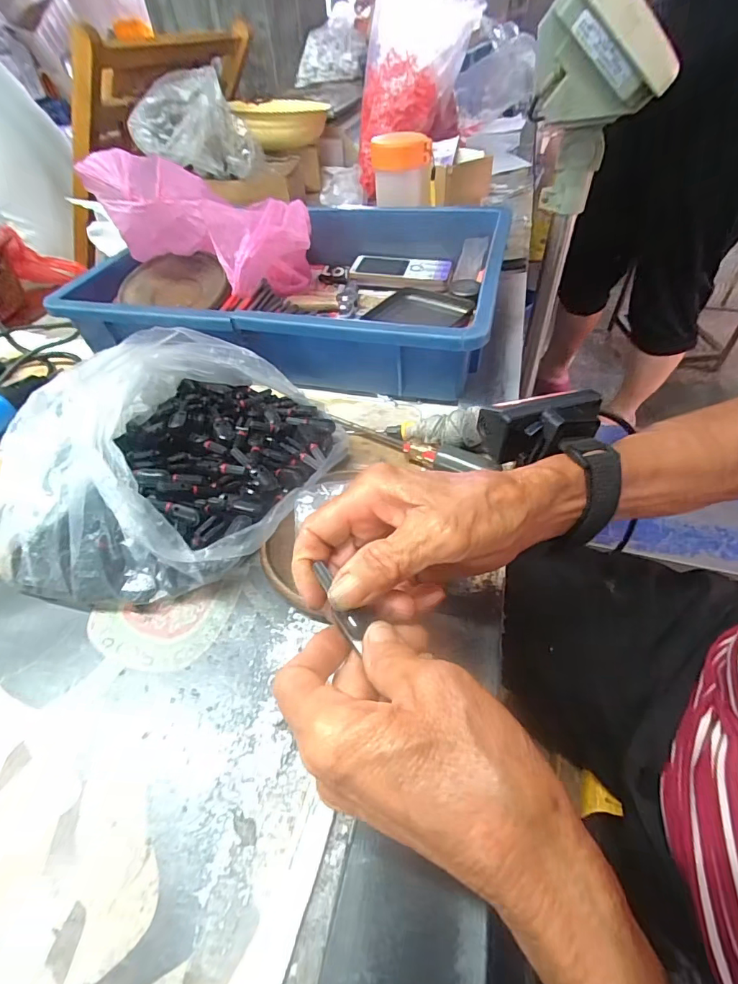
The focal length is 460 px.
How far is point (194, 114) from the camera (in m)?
0.65
